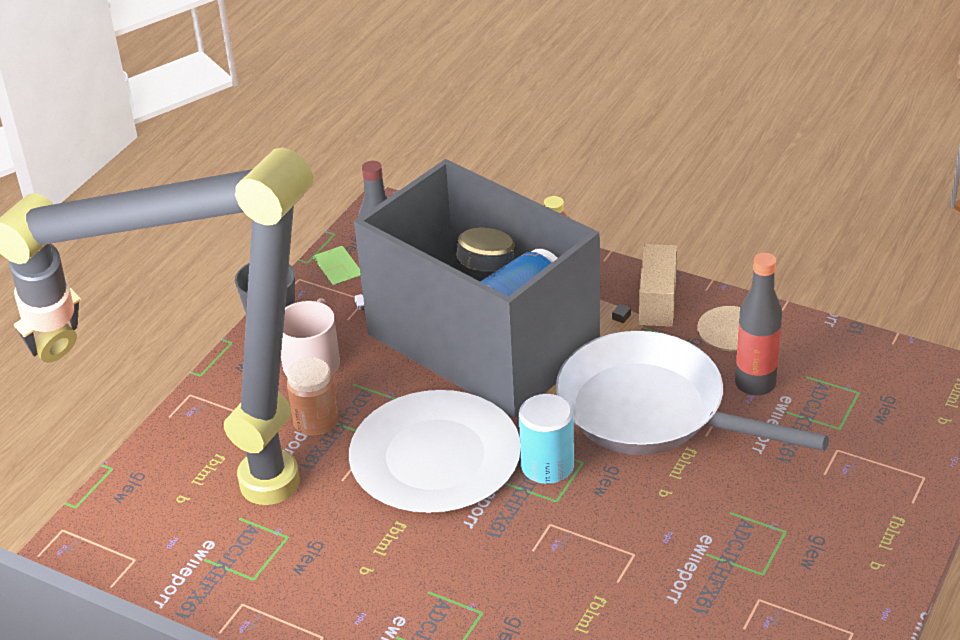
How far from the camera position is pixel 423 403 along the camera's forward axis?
247.8 centimetres

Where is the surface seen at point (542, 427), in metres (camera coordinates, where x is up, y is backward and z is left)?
(-0.146, -2.287, -0.085)

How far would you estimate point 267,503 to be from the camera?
234.7 centimetres

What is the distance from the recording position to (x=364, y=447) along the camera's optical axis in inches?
95.04

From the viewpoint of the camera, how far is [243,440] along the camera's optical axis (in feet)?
7.50

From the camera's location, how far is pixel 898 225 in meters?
3.83

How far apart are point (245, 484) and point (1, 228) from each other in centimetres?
48.4

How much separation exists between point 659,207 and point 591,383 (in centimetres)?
148.3

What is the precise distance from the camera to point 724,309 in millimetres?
2616

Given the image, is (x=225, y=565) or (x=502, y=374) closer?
(x=225, y=565)

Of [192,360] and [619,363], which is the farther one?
[192,360]

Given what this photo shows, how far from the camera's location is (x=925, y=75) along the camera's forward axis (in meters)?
4.29

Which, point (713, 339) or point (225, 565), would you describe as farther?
point (713, 339)

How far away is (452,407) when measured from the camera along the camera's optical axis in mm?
2470

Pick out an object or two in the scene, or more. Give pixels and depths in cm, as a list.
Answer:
- bottle (759,331): 239.2 cm

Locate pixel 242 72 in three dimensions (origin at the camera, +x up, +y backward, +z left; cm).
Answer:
(65.3, -445.6, 62.7)

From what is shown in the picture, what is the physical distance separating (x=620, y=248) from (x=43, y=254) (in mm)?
1828

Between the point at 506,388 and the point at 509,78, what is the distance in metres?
2.07
